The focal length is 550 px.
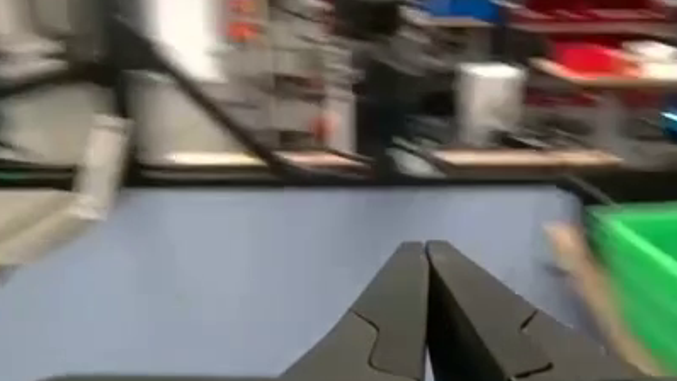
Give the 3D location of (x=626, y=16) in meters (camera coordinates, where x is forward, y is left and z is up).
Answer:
(3.541, -1.933, 1.168)

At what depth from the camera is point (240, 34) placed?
279.0 centimetres

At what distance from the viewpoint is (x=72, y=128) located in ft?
2.763

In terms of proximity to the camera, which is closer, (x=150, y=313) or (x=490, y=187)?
(x=150, y=313)

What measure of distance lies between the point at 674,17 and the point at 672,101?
1.974 ft

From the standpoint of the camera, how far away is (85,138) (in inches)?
33.36

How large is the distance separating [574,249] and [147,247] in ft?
1.470

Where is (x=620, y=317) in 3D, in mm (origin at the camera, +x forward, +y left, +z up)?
(366, -191, -86)

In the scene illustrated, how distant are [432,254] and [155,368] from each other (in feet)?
1.251

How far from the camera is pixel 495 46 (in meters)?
3.610

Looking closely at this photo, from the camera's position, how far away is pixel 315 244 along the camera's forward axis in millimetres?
622

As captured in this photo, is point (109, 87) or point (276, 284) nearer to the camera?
point (276, 284)

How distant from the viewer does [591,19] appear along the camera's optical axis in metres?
3.607

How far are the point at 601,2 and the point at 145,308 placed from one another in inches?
153.26

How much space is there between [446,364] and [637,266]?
0.294 metres

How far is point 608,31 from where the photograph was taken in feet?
11.818

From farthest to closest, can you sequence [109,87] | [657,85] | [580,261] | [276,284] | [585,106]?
1. [585,106]
2. [657,85]
3. [109,87]
4. [276,284]
5. [580,261]

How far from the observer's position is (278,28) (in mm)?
2653

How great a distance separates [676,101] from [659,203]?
3.471m

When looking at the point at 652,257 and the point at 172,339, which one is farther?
the point at 172,339

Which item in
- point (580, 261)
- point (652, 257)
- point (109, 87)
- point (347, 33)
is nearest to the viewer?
point (652, 257)

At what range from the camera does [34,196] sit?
80.4 centimetres

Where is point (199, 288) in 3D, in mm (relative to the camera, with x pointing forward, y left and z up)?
(537, 131, -93)
